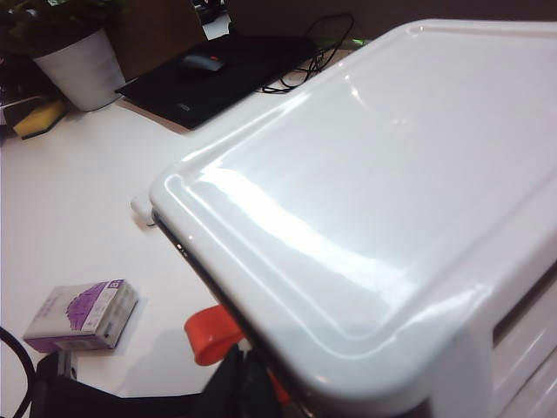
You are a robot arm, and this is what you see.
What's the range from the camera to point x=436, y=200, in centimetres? About 10.6 cm.
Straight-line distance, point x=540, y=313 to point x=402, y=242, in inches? About 2.2 in.
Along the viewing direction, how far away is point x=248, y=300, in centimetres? About 10.0 cm.
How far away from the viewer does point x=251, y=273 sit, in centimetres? About 10.7 cm.
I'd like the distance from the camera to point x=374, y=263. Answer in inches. About 3.8 in.
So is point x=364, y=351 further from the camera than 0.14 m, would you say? No.
